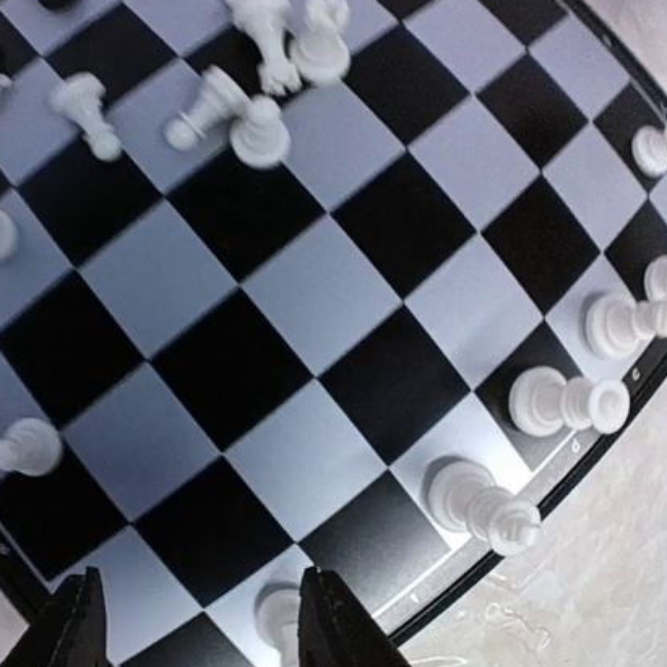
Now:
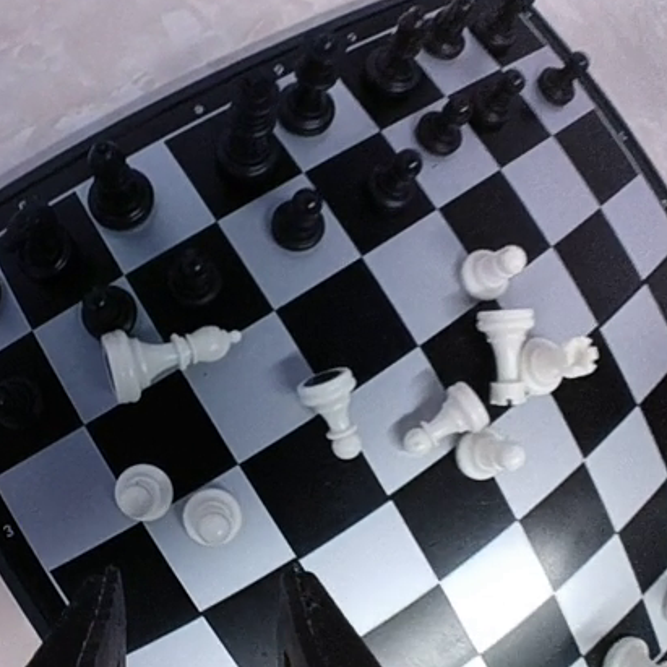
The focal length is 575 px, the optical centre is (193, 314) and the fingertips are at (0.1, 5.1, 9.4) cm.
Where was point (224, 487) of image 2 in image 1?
[0, 207]
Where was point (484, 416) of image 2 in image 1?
[240, 93]
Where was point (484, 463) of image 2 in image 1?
[256, 142]
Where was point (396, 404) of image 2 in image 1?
[162, 109]
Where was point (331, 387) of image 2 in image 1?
[73, 86]
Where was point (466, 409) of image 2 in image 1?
[220, 90]
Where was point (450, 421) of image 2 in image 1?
[207, 105]
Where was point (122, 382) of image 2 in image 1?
out of view
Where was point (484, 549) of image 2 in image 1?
[292, 243]
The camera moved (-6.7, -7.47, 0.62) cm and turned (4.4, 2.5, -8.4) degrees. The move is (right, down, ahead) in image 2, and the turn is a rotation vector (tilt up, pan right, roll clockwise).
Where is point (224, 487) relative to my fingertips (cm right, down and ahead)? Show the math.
Match in image 1: (0, 207)
Lens distortion: small
Corrected for the turn = (0, 207) rotated by (-4.4, -2.5, 8.4) degrees = (-11, 222)
Parallax in y = 222 − 487 = -265 px
Pixels from centre = 222 − 314 = -92 px
Depth = (focal length × move down − pixels from centre × move ahead) ÷ parallax = (575 × (-7.47) − (-92) × 0.62) ÷ (-265) = (-4295.25 − (-57.04)) ÷ (-265) = -4238.21 ÷ (-265) = 16.0 cm
Right of the camera ≈ 0.9 cm
Down from the camera ≈ 5.0 cm
From the fingertips = (right, down, depth) − fingertips = (0.9, 5.0, 16.0) − (0.1, 5.1, 9.4) = (0.8, -0.1, 6.6) cm
Is that point where the fingertips would close? no
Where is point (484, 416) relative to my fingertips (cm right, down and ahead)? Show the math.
Match in image 1: (240, 93)
Lens distortion: too large to triangulate
Depth by eye ≈ 14.2 cm
Right of the camera ≈ 8.0 cm
Down from the camera ≈ 2.8 cm
From the fingertips = (right, down, depth) − fingertips = (8.0, 2.8, 14.2) − (0.1, 5.1, 9.4) = (7.9, -2.3, 4.8) cm
Is that point where the fingertips would close? no
